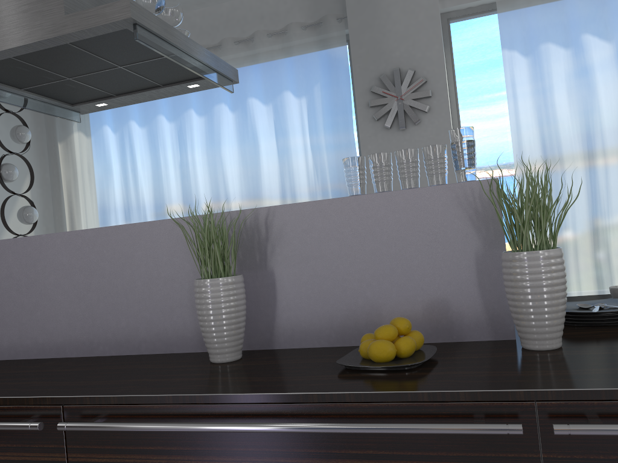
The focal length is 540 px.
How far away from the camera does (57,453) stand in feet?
4.40

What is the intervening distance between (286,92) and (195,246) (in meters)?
3.50

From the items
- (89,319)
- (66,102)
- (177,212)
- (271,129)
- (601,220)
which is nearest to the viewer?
(89,319)

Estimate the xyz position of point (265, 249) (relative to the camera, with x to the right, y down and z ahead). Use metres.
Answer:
(-0.14, 0.06, 1.68)

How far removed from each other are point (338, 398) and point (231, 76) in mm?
1968

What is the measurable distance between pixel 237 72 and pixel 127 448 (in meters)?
1.99

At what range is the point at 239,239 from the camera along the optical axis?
170cm

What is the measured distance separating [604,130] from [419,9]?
1.72 m

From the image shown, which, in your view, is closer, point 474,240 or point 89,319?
point 474,240

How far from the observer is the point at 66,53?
2176 millimetres

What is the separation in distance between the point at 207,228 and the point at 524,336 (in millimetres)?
926

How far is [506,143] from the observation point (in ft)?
14.5

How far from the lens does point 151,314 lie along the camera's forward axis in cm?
180

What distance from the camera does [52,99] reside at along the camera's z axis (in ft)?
9.00

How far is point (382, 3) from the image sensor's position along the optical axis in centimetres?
443

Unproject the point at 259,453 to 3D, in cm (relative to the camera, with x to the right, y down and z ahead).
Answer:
(-11, 49, 118)

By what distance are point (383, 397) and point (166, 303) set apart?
0.94 m

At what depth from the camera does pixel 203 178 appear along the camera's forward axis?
16.4 ft

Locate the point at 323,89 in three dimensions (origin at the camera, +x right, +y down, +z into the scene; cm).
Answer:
(13, -125, 469)

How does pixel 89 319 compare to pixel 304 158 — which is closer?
pixel 89 319

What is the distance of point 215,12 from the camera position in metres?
5.05

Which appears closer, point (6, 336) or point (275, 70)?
point (6, 336)

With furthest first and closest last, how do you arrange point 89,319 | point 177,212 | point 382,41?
point 177,212 → point 382,41 → point 89,319
